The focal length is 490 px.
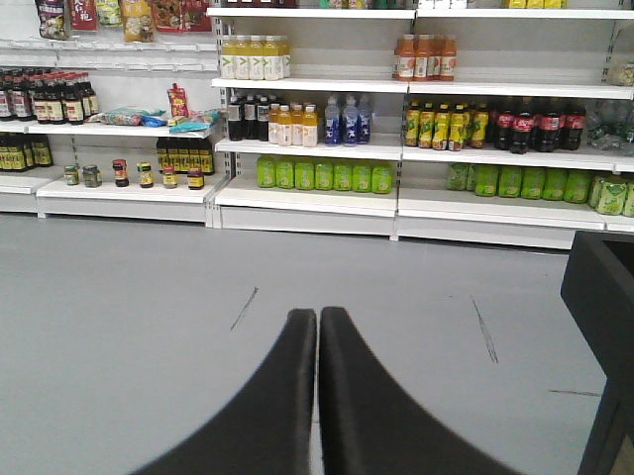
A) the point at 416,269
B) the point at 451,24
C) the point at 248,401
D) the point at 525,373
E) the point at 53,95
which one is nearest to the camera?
the point at 248,401

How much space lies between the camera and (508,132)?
2.192m

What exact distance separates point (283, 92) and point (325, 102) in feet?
0.683

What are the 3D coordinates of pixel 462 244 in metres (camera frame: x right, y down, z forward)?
(0.691, 0.106, 2.284)

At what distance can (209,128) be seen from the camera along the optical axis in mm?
2324

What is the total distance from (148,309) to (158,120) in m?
1.047

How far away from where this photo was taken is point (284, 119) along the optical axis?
2.251 meters

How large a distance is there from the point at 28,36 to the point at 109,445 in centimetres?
227.1

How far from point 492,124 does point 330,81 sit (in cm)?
77.3

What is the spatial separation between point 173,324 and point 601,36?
7.136 ft

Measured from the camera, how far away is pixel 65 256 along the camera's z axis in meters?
2.163

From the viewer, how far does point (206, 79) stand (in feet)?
8.415

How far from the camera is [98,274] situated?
2020 millimetres

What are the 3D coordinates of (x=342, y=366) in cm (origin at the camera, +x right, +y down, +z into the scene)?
(0.5, 2.6, 9.0)

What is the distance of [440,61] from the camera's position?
2.191 m

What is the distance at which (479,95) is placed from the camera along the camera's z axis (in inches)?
90.49

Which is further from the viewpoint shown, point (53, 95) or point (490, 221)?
point (53, 95)

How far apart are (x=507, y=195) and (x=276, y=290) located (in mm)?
1228

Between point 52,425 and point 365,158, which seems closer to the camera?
point 52,425

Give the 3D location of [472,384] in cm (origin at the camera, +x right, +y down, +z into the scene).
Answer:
(47.9, 49.2, 149.1)

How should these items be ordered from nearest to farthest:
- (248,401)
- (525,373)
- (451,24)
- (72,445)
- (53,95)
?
(248,401), (72,445), (525,373), (451,24), (53,95)

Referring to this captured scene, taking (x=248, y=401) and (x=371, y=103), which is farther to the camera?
(x=371, y=103)

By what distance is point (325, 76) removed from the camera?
94.86 inches
